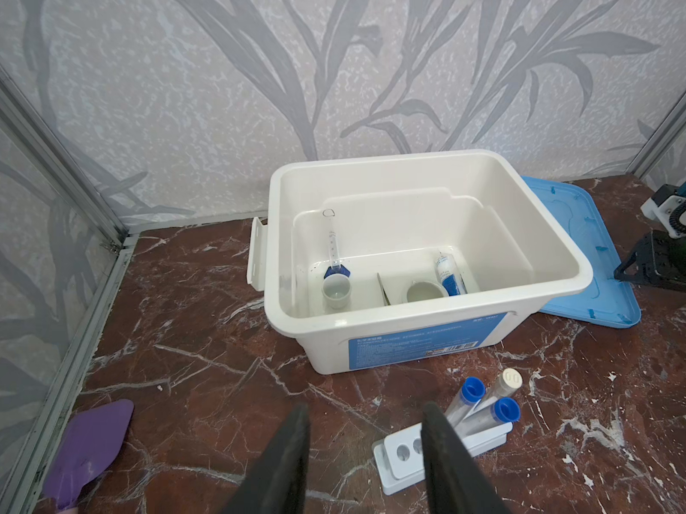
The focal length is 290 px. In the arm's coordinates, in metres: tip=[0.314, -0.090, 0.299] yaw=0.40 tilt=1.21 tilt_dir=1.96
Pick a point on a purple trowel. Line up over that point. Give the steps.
Purple trowel: at (97, 427)
Going straight down, the gripper lands at: (352, 504)
Offset right in the image ≈ -0.297 m
Offset up in the image ≈ 0.067 m
Image right, in the arm's axes = (cos(yaw), sin(yaw)) = (cos(0.40), sin(0.40)) = (0.921, 0.389)
Image up, in the arm's axes = (-sin(yaw), cos(yaw)) = (-0.389, 0.921)
Move = offset right × image right + offset up × image up = -0.297 × (0.921, 0.389) + 0.067 × (-0.389, 0.921) = (-0.300, -0.054) m
Target = tip + move = (0.314, -0.090) + (-0.300, -0.054) = (0.014, -0.144) m
Length of the move = √((-0.300)² + (-0.054)²) = 0.305 m
Lined up already (within 0.02 m)? 0.305 ≥ 0.02, so no
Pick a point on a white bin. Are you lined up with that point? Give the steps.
White bin: at (403, 207)
Going straight down, the gripper lands at: (352, 504)
Offset right in the image ≈ 0.073 m
Offset up in the image ≈ 0.338 m
Image right, in the arm's axes = (cos(yaw), sin(yaw)) = (cos(0.40), sin(0.40)) = (0.921, 0.389)
Image up, in the arm's axes = (-sin(yaw), cos(yaw)) = (-0.389, 0.921)
Move = offset right × image right + offset up × image up = 0.073 × (0.921, 0.389) + 0.338 × (-0.389, 0.921) = (-0.064, 0.340) m
Target = tip + move = (0.314, -0.090) + (-0.064, 0.340) = (0.250, 0.250) m
Length of the move = √((-0.064)² + 0.340²) = 0.346 m
Lined up (within 0.02 m)? 0.346 ≥ 0.02, so no
